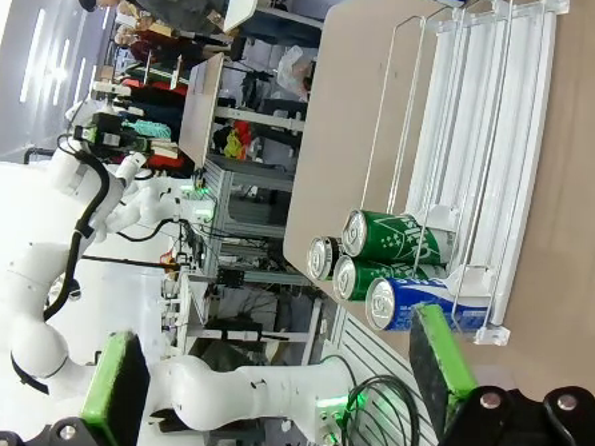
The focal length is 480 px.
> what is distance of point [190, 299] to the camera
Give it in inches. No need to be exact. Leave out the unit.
103
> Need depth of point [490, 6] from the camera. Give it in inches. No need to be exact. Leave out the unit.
21
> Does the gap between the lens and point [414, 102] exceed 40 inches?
no
